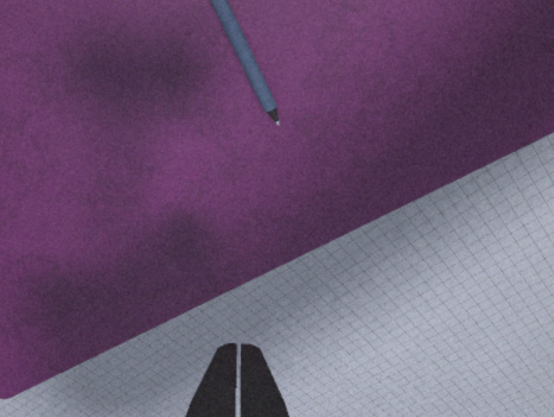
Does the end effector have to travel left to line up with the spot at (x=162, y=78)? Yes
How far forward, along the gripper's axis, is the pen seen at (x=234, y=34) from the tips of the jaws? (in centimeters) Roughly 14.9 cm
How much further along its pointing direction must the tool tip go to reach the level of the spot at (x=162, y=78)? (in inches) Roughly 6.1 in
